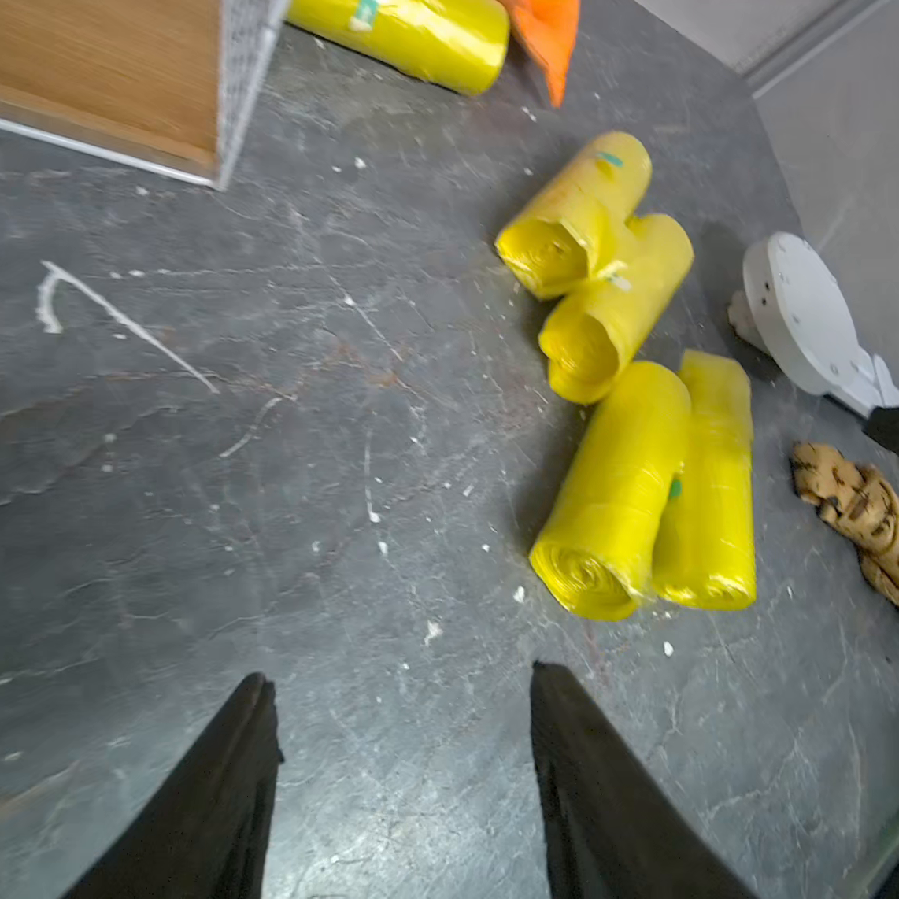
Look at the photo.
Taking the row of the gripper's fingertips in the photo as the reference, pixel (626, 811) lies below it.
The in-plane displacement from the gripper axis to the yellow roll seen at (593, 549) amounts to 8 centimetres right and 7 centimetres down.
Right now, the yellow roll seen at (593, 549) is 16 centimetres from the gripper tips.
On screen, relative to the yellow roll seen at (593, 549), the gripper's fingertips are lower.
